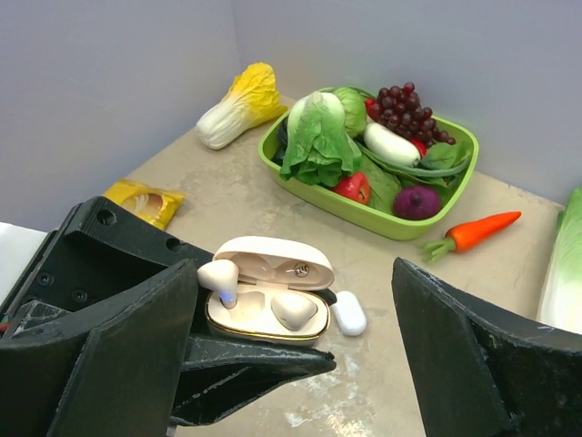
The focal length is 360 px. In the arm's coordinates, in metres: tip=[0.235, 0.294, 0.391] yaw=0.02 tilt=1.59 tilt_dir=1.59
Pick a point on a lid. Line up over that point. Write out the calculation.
Lid: pixel (294, 264)
Spot straight below the gripper: (294, 268)
Gap right in the image ~ 0.000 m
Gap up in the image ~ 0.004 m
Image right, in the arm's axes = (cos(yaw), sin(yaw)) = (cos(0.02), sin(0.02)) = (1.000, 0.020)
Image up, in the arm's axes = (-sin(yaw), cos(yaw)) = (-0.020, 1.000)
Move = gap right * image right + gap up * image up = 0.000 * (1.000, 0.020) + 0.004 * (-0.020, 1.000) = (0.000, 0.004) m
Goal = tip + move = (0.235, 0.294) + (0.000, 0.004) = (0.235, 0.298) m
Distance to move = sqrt(0.000**2 + 0.004**2) = 0.004 m
Already lined up (within 0.02 m)? 0.004 < 0.02, so yes
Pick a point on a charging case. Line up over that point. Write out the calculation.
Charging case: pixel (275, 266)
Spot straight below the gripper: (294, 268)
Gap right in the image ~ -0.008 m
Gap up in the image ~ 0.004 m
Image right, in the arm's axes = (cos(yaw), sin(yaw)) = (cos(0.02), sin(0.02)) = (1.000, 0.020)
Image up, in the arm's axes = (-sin(yaw), cos(yaw)) = (-0.020, 1.000)
Move = gap right * image right + gap up * image up = -0.008 * (1.000, 0.020) + 0.004 * (-0.020, 1.000) = (-0.008, 0.004) m
Goal = tip + move = (0.235, 0.294) + (-0.008, 0.004) = (0.227, 0.298) m
Distance to move = sqrt((-0.008)**2 + 0.004**2) = 0.009 m
Already lined up (within 0.02 m)? 0.009 < 0.02, so yes
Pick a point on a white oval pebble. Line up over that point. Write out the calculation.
White oval pebble: pixel (348, 311)
Spot straight below the gripper: (294, 268)
Gap right in the image ~ 0.053 m
Gap up in the image ~ 0.153 m, after correcting for the viewing angle (in raw pixels, the point is below the landing spot)
Image right, in the arm's axes = (cos(yaw), sin(yaw)) = (cos(0.02), sin(0.02)) = (1.000, 0.020)
Image up, in the arm's axes = (-sin(yaw), cos(yaw)) = (-0.020, 1.000)
Move = gap right * image right + gap up * image up = 0.053 * (1.000, 0.020) + 0.153 * (-0.020, 1.000) = (0.050, 0.154) m
Goal = tip + move = (0.235, 0.294) + (0.050, 0.154) = (0.285, 0.448) m
Distance to move = sqrt(0.050**2 + 0.154**2) = 0.162 m
Already lined up (within 0.02 m)? 0.162 >= 0.02, so no
